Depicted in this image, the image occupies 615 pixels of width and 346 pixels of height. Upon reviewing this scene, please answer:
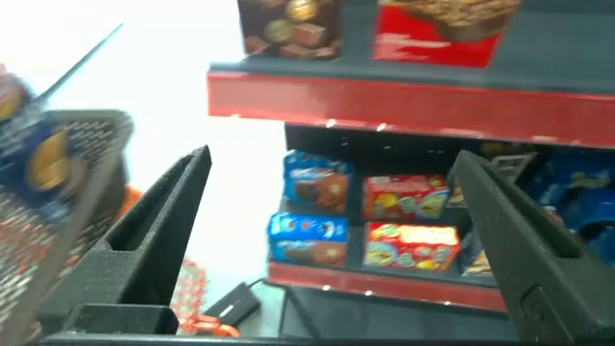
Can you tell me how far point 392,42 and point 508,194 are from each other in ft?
0.55

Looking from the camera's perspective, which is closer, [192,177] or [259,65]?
[192,177]

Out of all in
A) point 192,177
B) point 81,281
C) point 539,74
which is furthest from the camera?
point 539,74

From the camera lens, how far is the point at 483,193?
10.6cm

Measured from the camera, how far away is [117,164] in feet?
0.92

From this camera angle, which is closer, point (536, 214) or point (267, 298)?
point (536, 214)

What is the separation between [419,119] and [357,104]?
50 millimetres

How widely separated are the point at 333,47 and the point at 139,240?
206 millimetres

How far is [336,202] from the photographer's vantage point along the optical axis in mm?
566

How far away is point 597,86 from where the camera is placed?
226mm

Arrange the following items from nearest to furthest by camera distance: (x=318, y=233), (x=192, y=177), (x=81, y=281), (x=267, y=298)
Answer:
(x=81, y=281), (x=192, y=177), (x=318, y=233), (x=267, y=298)

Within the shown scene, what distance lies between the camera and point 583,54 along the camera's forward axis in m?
0.25

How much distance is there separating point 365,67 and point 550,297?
7.81 inches

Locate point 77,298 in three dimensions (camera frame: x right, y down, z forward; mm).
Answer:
(-48, 25, 66)

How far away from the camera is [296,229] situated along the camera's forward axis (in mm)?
474

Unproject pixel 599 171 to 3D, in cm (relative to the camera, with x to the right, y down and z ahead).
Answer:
(46.0, -1.0, 49.0)

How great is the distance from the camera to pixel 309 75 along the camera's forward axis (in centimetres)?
23.6

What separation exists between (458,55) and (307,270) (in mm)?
387

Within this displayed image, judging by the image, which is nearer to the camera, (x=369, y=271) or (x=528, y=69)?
(x=528, y=69)

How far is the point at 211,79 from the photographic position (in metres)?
0.24

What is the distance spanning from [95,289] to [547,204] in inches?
27.10

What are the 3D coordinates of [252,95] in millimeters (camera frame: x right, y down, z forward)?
(-43, -65, 247)

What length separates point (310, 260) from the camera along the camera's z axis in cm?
50.5
